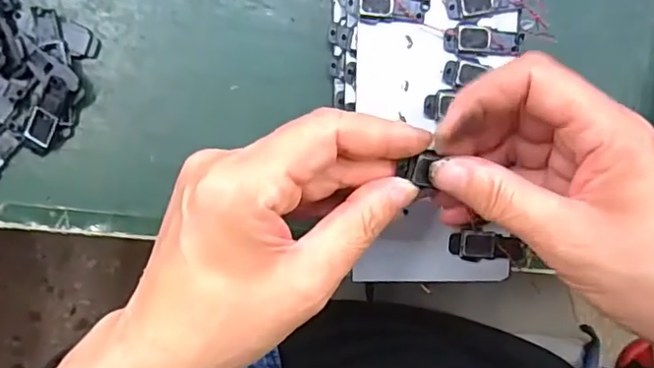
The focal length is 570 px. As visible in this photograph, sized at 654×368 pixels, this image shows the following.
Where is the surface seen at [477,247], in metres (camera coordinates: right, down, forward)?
(0.076, 0.032, 0.281)

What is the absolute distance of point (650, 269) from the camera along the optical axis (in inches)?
7.35

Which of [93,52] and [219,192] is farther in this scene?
[93,52]

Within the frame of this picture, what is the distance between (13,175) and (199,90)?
10.2 centimetres

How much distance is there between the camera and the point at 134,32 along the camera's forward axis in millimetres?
309

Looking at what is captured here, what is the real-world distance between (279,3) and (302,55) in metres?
0.030

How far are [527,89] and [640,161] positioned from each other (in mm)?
48

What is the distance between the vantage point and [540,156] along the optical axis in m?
0.241

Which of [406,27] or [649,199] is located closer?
[649,199]

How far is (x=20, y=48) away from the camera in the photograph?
0.985ft

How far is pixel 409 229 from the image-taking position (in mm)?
284

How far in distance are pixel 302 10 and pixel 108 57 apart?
102mm

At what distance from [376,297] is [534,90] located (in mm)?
317

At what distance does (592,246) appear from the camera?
7.70 inches

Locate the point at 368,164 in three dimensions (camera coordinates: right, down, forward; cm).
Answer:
(1.7, -0.8, 22.5)

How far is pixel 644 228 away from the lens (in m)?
0.187

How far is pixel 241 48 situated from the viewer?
1.017 ft

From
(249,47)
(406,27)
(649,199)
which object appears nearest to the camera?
(649,199)

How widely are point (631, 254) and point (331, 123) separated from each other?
116 mm

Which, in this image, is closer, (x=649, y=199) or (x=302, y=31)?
(x=649, y=199)

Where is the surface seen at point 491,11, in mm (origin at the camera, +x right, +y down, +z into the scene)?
(82, -86, 279)

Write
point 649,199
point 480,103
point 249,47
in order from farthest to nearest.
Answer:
point 249,47
point 480,103
point 649,199

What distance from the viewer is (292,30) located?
30.9 cm
